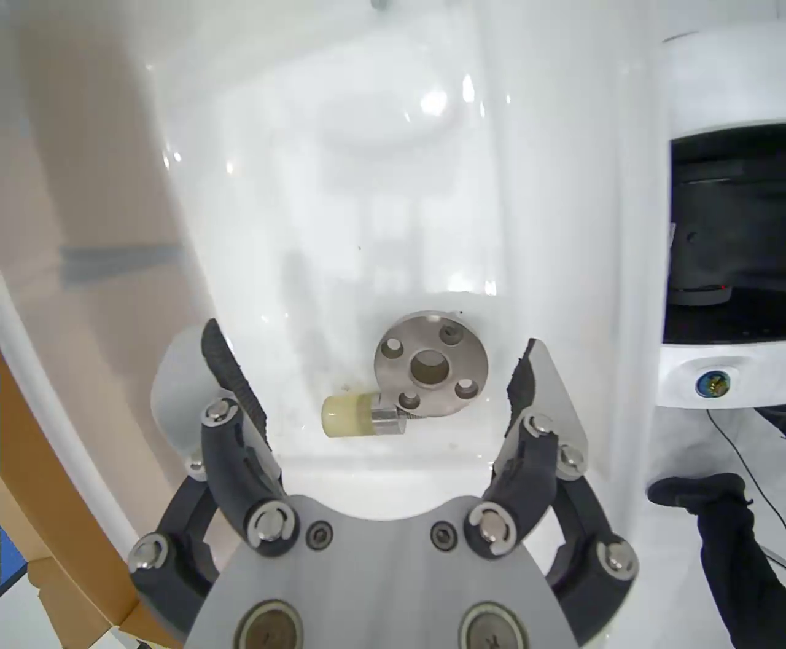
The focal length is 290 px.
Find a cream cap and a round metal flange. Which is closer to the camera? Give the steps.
Cream cap: at (361, 416), depth ≈ 17.0 cm
Round metal flange: at (430, 371), depth ≈ 14.9 cm
Comparison: 14.9 < 17.0
Answer: round metal flange
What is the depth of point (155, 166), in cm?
15.8
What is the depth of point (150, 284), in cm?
15.5
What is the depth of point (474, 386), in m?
0.149
